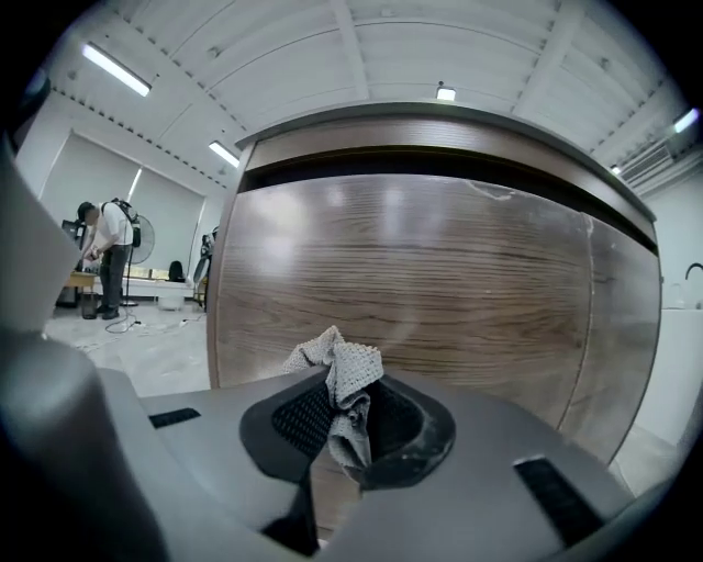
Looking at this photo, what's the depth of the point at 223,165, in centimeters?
244.8cm

